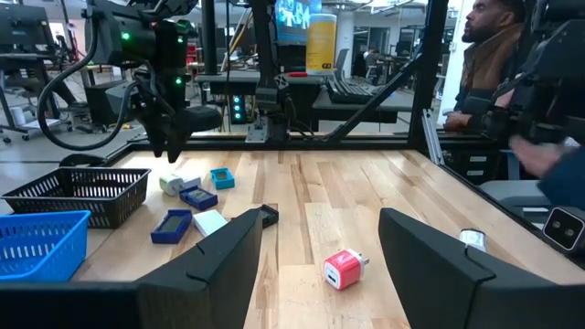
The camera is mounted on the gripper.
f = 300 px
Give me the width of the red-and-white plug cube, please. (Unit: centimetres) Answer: 4.8 cm.
